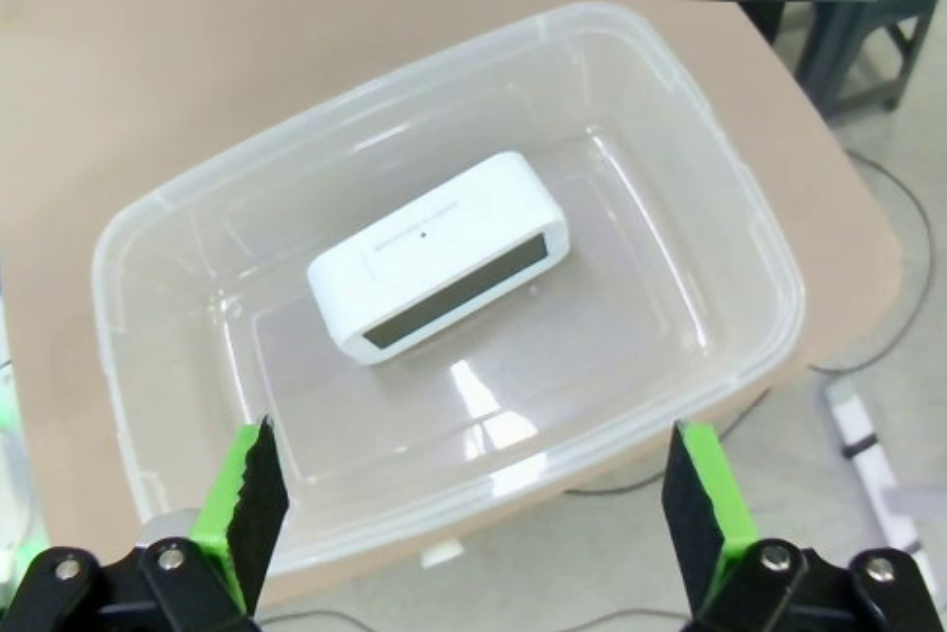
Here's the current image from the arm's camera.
the bare clock size along longest axis (centimetres) ... 13.3
distance between the bin @ (201,191) and the bare clock @ (436,255) (centimetres) ... 13.4
lens-to-bare clock distance (centimetres) ... 35.1
estimated depth of the bin (centimetres) ... 37.1
